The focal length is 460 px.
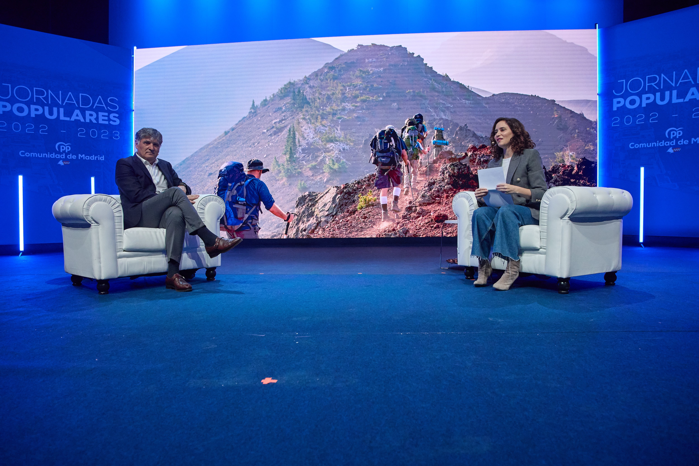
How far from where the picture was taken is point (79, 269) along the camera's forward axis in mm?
3047

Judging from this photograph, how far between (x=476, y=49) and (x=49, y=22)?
19.5 ft

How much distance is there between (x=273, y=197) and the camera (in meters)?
6.85

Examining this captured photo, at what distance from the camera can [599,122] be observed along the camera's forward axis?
6598 millimetres

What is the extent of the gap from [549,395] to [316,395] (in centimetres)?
61

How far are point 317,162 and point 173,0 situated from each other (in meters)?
3.17

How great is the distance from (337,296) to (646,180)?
217 inches

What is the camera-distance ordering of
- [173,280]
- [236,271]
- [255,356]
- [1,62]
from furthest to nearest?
[1,62] > [236,271] > [173,280] > [255,356]

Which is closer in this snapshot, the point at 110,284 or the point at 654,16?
the point at 110,284

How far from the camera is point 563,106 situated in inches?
263

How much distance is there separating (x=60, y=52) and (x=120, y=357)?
6137 mm

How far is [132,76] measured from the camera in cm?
686

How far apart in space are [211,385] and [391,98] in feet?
19.9

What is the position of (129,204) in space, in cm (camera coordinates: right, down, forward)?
(-146, -19, 307)

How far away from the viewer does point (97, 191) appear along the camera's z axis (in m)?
6.36

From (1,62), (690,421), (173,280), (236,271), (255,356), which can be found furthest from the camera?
(1,62)

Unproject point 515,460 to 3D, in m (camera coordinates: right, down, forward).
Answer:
(0.32, 0.44, 0.90)

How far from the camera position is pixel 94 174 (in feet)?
20.8

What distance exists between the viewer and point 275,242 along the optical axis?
680 cm

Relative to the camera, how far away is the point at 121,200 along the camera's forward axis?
10.2 ft

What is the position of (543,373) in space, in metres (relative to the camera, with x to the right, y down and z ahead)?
(0.58, 0.42, 1.38)

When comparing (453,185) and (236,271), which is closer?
(236,271)

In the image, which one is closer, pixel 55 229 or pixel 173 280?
pixel 173 280
